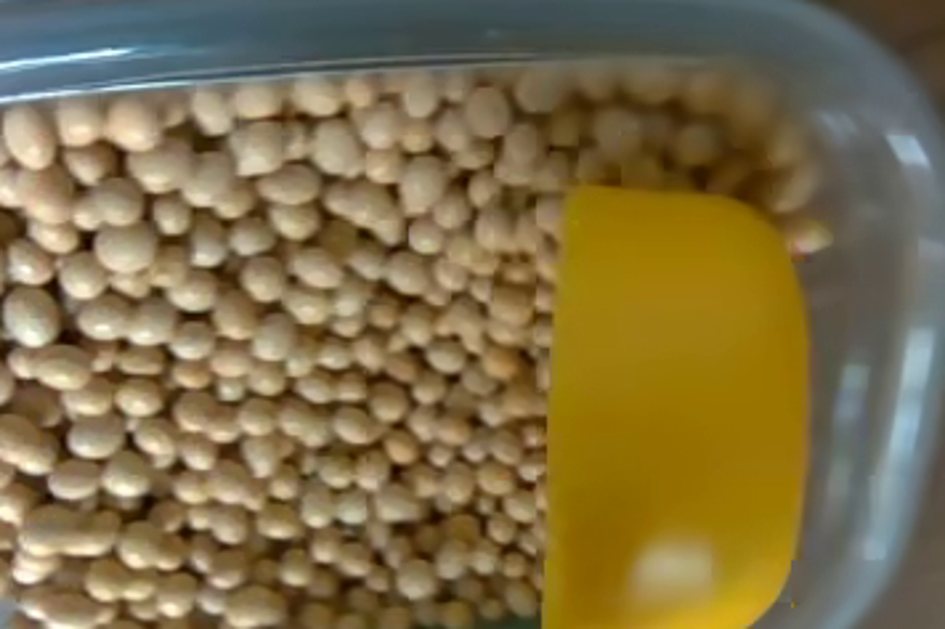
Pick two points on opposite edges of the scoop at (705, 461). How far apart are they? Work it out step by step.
True size ≈ 3.1 cm
Opposite edges: (546, 457), (804, 464)
Apparent size = √((804 - 546)² + (464 - 457)²) = 258 px
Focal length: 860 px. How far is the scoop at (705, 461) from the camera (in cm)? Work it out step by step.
Depth = focal length × true size / apparent size = 860 × 3.1 / 258 = 10.3 cm
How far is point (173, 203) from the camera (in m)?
0.113
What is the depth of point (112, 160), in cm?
10.9
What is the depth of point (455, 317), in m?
0.132
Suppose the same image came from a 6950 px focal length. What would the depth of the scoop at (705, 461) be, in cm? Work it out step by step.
Depth = focal length × true size / apparent size = 6950 × 3.1 / 258 = 83.5 cm
